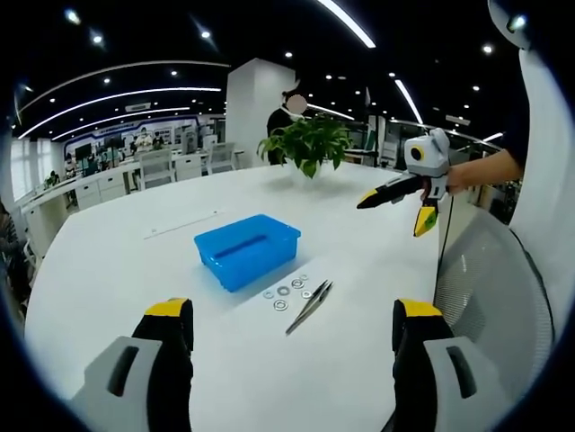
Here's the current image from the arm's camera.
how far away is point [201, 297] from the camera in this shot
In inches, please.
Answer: The camera is 9.6 inches from point [201, 297].
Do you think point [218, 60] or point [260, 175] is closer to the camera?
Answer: Point [260, 175] is the nearer one.
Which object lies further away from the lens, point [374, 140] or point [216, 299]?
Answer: Point [374, 140].
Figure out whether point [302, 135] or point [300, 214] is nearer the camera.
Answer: Point [300, 214], it seems.
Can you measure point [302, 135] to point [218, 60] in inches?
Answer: 144.0 inches
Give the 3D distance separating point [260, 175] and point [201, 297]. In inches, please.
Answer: About 35.7 inches apart.
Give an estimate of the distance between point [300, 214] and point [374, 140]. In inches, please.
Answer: Roughly 70.7 inches in a straight line.
